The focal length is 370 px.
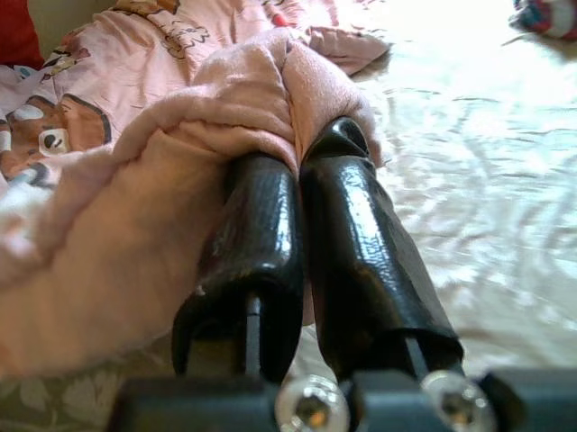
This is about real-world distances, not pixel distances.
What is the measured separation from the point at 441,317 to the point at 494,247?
0.48 meters

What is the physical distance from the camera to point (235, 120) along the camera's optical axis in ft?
0.27

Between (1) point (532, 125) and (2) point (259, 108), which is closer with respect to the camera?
(2) point (259, 108)

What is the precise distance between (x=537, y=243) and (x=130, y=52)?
0.78 m

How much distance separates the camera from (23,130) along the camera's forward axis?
0.55 meters

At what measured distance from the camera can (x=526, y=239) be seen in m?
0.49

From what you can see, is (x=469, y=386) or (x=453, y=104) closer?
(x=469, y=386)

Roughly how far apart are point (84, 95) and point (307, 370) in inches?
22.10

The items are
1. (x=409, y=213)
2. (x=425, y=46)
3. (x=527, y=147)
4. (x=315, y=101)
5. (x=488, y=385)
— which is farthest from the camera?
(x=425, y=46)

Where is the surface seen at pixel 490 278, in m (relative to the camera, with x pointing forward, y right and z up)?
(0.454, 0.264, -0.086)

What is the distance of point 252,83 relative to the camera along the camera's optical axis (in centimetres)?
8.8

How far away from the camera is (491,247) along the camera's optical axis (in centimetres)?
48.3

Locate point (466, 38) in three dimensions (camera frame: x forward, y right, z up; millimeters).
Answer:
(865, 445, 423)

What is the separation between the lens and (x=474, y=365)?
38.6cm

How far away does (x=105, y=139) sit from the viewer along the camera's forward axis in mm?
547

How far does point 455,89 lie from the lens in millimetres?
727

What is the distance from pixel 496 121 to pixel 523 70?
0.22 m

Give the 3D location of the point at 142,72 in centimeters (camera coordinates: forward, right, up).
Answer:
(66.8, -26.3, 26.0)

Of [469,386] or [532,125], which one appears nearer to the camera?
[469,386]

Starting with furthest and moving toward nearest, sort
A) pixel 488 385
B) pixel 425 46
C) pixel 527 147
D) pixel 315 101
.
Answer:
pixel 425 46 > pixel 527 147 > pixel 315 101 > pixel 488 385

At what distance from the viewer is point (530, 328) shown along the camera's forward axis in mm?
415

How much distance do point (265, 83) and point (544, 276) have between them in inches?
20.42
